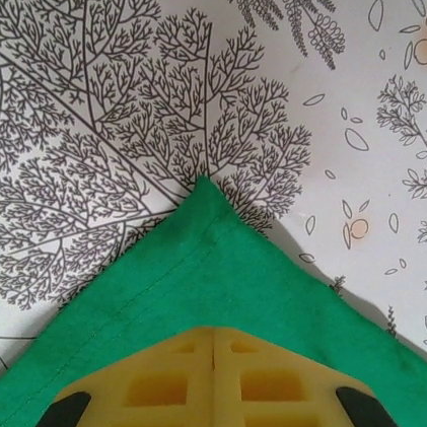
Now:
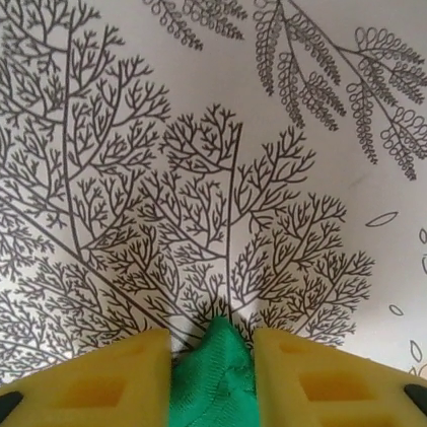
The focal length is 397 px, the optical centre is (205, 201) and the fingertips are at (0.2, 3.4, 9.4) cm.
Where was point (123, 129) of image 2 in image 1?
[127, 25]
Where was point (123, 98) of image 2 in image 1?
[126, 2]
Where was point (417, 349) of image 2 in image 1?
[348, 207]
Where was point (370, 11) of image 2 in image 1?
out of view
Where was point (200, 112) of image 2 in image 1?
[182, 13]
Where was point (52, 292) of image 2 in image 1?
[72, 159]
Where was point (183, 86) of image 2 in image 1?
out of view
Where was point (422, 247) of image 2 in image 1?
[344, 123]
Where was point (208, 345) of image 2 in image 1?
[193, 201]
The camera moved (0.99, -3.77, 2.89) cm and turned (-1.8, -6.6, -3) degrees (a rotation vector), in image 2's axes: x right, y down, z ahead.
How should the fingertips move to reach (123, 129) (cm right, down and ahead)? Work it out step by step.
Match in image 1: (127, 25)
Lens distortion: small
Corrected for the turn = (127, 25) rotated by (1.8, 6.6, 3) degrees = (182, 10)
Disparity in y = 10 - 129 = -119 px
Pixels from centre = 10 - 201 = -191 px
Depth = (focal length × move down - pixels from centre × move ahead) / disparity = (397 × (-3.77) - (-191) × 2.89) / (-119) = (-1496.69 - (-551.99)) / (-119) = -944.7 / (-119) = 7.9 cm
Right of the camera = (x - centre x) × depth / focal length = (123 - 205) × 7.9 / 397 = -1.6 cm
Down from the camera = (y - centre y) × depth / focal length = (129 - 201) × 7.9 / 397 = -1.4 cm
Offset = (right, down, depth) - fingertips = (-1.6, -1.4, 7.9) - (0.2, 3.4, 9.4) = (-1.8, -4.8, -1.5) cm
Is that point where the fingertips would close? no
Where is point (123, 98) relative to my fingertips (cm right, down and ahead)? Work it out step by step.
Match in image 1: (126, 2)
Lens distortion: small
Corrected for the turn = (126, 2) rotated by (1.8, 6.6, 3) degrees = (183, -13)
Disparity in y = -13 - 98 = -111 px
Pixels from centre = -13 - 201 = -214 px
Depth = (focal length × move down - pixels from centre × move ahead) / disparity = (397 × (-3.77) - (-214) × 2.89) / (-111) = (-1496.69 - (-618.46)) / (-111) = -878.23 / (-111) = 7.9 cm
Right of the camera = (x - centre x) × depth / focal length = (123 - 205) × 7.9 / 397 = -1.6 cm
Down from the camera = (y - centre y) × depth / focal length = (98 - 201) × 7.9 / 397 = -2.0 cm
Offset = (right, down, depth) - fingertips = (-1.6, -2.0, 7.9) - (0.2, 3.4, 9.4) = (-1.8, -5.4, -1.5) cm
Is that point where the fingertips would close? no
